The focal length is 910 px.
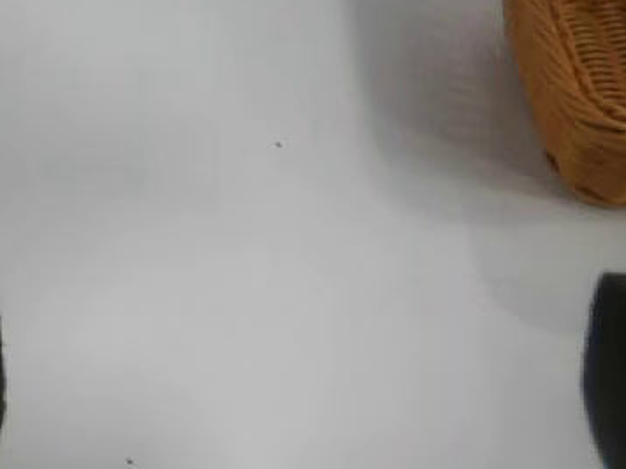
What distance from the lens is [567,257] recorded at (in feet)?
1.393

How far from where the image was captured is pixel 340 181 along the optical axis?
17.46 inches

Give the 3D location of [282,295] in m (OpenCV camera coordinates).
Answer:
(-0.014, 0.027, 0.403)

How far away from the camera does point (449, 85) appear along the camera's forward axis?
19.14 inches

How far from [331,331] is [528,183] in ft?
0.429

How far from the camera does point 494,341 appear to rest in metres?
0.397

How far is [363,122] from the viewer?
1.532ft

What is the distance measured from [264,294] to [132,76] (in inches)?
5.96

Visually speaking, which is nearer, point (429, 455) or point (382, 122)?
point (429, 455)

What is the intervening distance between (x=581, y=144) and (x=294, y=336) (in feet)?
0.479

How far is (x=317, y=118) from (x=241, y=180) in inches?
2.23

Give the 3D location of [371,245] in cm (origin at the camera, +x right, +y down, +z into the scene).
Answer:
(2.7, 0.5, 42.2)

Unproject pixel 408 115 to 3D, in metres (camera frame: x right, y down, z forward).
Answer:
(0.050, -0.063, 0.472)

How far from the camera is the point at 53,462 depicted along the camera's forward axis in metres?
0.354

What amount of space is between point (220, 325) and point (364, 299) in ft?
0.211

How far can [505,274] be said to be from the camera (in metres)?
0.417

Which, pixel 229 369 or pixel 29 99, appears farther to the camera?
pixel 29 99

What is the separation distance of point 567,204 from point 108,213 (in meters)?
0.219

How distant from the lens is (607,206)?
430 millimetres

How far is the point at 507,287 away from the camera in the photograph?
0.414m

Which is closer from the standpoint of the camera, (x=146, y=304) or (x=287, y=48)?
(x=146, y=304)
